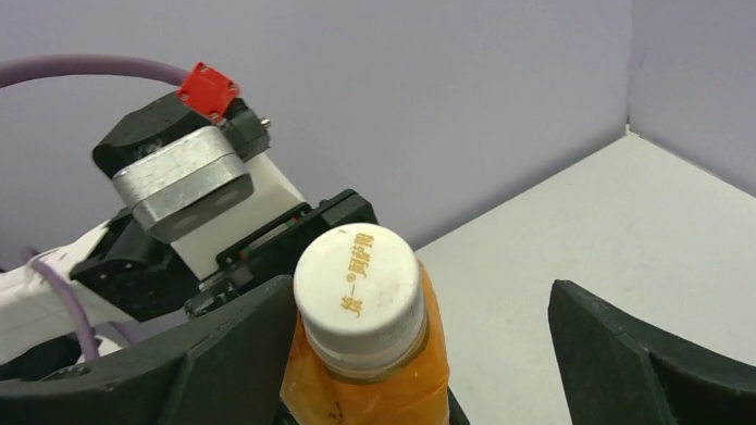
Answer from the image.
The correct sideways move for the gripper to line up with the orange bottle is to the left.
Horizontally, the white cap located at (359, 300) falls on this side of the gripper in the photo: left
the on-screen vertical direction for getting the orange bottle to the white cap located at (359, 300) is up
